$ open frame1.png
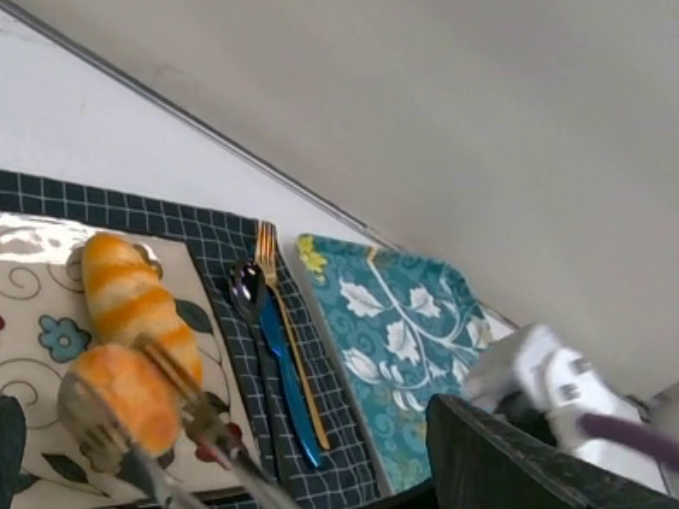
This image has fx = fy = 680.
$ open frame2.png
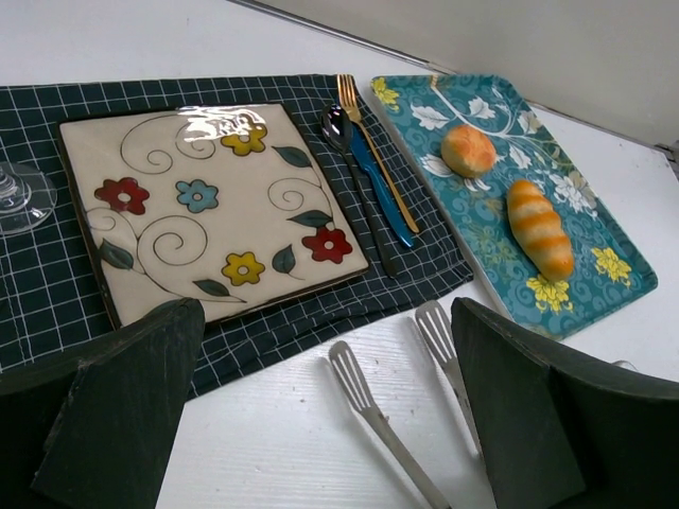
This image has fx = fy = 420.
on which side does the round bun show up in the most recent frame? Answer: Right
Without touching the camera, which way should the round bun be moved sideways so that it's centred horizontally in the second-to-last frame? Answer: Right
